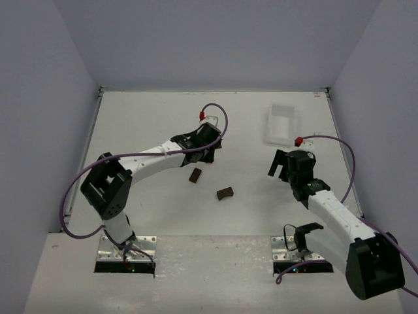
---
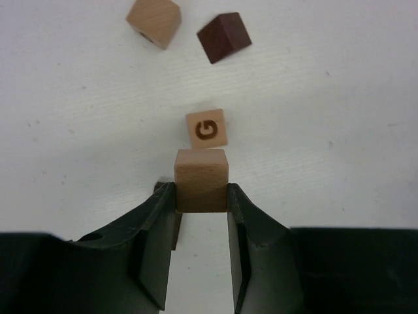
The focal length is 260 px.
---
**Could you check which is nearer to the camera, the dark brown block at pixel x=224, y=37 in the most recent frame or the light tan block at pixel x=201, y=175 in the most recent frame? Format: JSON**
{"result": "light tan block"}

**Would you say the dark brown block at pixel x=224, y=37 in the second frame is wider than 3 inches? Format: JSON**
{"result": false}

